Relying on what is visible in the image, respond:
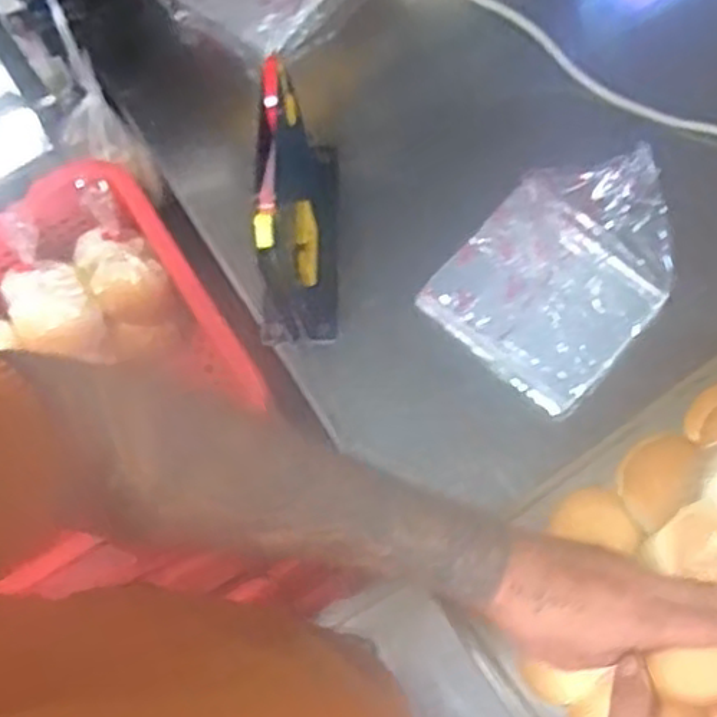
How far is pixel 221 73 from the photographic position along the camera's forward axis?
99.7 centimetres

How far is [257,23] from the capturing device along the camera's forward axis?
38.23 inches

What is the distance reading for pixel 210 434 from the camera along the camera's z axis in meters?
0.423

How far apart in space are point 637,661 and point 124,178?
2.392 ft

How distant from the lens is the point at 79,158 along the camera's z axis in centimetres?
96.0

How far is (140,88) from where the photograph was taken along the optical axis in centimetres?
99.7

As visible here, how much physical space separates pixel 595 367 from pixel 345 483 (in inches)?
15.90

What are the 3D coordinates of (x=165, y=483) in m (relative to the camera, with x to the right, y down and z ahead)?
(-0.089, 0.063, 0.408)

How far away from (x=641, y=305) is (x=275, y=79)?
38.1 centimetres

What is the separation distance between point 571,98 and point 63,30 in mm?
490

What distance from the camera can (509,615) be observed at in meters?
0.449

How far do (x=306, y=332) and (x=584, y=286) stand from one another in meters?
0.267

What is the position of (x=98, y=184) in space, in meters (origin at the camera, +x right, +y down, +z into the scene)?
(-0.247, -0.156, 0.922)

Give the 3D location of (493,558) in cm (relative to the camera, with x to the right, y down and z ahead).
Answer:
(7.6, 11.2, 45.0)

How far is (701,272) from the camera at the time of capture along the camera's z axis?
84.8 centimetres

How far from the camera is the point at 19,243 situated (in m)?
0.937

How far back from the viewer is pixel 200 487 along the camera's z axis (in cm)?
41.3
